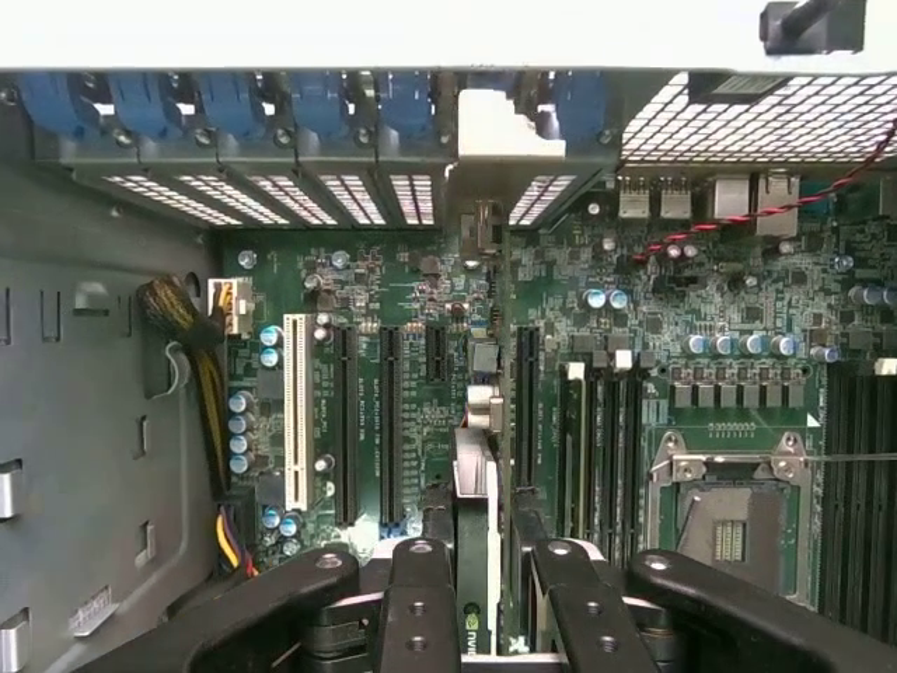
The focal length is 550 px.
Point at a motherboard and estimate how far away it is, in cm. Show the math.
Pixel: (642, 393)
Endpoints: (230, 404), (827, 394)
Size in the image = sqrt((827 - 230)**2 + (404 - 394)**2) = 597 px
Real size ~ 27.3 cm
Depth = focal length * real size / size in the image = 550 * 27.3 / 597 = 25.2 cm
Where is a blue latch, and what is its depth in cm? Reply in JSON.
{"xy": [147, 111], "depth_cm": 12.7}
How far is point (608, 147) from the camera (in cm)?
14.0
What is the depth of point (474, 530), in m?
0.132
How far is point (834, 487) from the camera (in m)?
0.251
